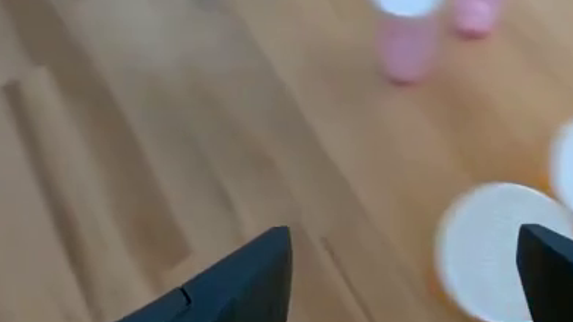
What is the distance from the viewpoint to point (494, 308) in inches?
5.28

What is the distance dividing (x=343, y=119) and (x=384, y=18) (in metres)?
0.061

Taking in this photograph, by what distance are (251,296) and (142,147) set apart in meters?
0.365

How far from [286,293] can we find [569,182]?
10.3cm

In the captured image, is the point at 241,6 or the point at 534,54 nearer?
the point at 534,54

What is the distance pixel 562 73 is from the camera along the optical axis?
0.726 feet

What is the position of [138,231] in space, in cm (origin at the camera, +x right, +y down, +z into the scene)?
(-11.4, 5.6, 39.8)

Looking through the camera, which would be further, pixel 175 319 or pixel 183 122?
pixel 183 122

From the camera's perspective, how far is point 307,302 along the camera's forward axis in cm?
35.3

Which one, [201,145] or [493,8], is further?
[201,145]

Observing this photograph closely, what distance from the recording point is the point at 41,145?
1.452 ft

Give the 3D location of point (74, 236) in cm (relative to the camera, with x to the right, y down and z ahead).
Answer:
(-16.5, 6.0, 40.8)

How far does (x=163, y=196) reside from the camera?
0.404 metres

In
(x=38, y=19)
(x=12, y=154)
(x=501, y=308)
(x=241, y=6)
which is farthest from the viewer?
(x=38, y=19)

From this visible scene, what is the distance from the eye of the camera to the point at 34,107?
458mm

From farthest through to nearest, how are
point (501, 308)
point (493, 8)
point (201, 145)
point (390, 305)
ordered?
point (201, 145)
point (390, 305)
point (493, 8)
point (501, 308)

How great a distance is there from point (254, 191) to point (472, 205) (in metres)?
0.259

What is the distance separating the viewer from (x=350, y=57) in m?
0.247

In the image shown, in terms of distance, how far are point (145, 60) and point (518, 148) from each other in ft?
1.134

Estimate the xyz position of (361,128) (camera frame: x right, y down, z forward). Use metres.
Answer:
(0.038, -0.016, 0.233)

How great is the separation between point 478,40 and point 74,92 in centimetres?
35.8

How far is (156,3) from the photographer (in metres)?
0.473

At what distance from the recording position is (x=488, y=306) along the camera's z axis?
13.4cm
